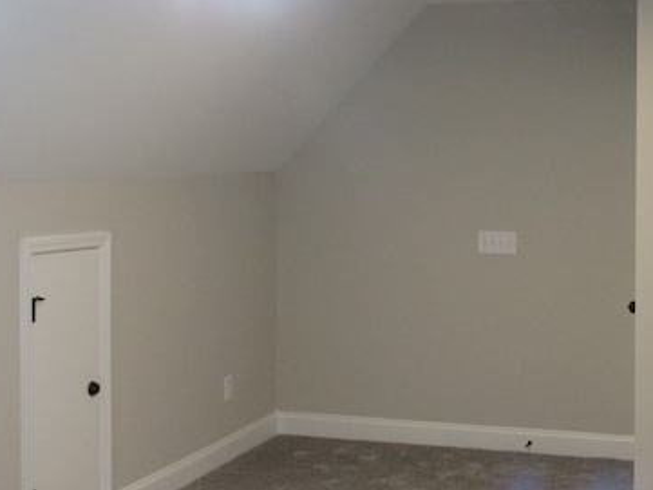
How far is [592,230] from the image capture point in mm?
5756

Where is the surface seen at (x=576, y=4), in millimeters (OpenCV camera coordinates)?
(1256, -1213, 5672)

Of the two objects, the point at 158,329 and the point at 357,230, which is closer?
the point at 158,329

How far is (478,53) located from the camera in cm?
591

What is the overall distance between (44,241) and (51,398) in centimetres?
61

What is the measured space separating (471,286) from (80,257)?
221cm

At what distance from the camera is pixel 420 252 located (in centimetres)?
613

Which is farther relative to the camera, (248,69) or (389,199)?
(389,199)

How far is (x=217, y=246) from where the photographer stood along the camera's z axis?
226 inches

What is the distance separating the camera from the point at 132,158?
4856mm

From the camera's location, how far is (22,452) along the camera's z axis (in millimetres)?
4343

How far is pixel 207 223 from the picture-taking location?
5.64 m

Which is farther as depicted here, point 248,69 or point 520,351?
point 520,351

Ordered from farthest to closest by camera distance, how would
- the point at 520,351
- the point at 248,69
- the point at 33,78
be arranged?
the point at 520,351 > the point at 248,69 > the point at 33,78

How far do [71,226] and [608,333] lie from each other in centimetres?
274

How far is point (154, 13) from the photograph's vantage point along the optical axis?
4024 millimetres

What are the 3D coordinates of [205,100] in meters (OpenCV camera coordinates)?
(-0.52, -0.62, 4.93)

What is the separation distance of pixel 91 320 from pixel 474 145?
2262 mm

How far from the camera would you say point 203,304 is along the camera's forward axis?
5.65 meters

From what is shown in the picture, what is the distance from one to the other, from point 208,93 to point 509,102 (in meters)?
1.75

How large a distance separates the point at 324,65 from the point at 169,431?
1.90 meters

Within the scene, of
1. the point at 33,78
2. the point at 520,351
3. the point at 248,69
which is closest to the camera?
the point at 33,78

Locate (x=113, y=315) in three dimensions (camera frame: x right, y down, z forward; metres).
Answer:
(-0.89, 0.29, 4.91)
